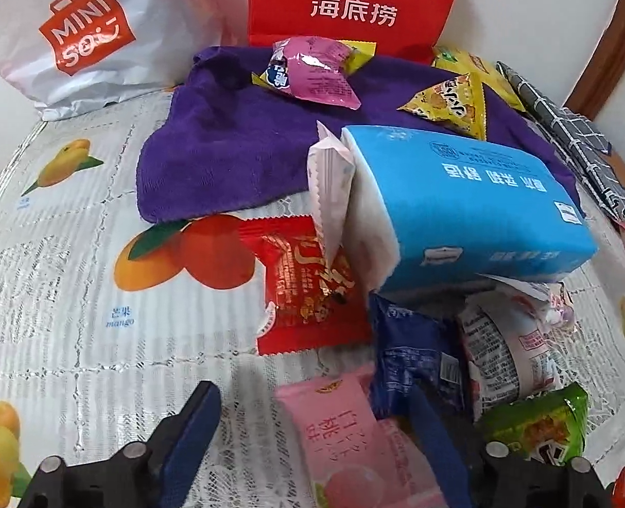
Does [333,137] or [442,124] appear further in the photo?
[442,124]

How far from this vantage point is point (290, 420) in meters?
0.12

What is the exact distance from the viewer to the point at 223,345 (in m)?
0.14

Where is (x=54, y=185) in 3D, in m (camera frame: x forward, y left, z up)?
(0.195, 0.212, 0.068)

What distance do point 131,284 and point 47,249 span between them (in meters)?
0.08

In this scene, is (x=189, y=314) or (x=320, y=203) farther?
(x=189, y=314)

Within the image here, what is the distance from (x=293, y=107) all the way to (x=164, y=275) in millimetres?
191

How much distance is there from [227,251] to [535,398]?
0.525 ft

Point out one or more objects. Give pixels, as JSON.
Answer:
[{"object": "peach packet", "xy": [351, 462]}]

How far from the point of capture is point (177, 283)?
0.15 metres

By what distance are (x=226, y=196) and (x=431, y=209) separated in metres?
0.11

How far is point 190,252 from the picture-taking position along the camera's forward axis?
166 mm

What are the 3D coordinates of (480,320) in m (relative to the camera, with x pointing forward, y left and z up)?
(0.141, -0.085, -0.031)

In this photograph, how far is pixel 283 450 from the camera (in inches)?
4.37

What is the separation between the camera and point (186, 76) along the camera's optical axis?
29.5 cm

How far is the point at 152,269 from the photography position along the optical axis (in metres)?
0.16

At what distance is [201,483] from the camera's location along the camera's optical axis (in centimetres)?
9.6

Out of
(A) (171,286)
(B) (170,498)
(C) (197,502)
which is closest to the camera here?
(B) (170,498)
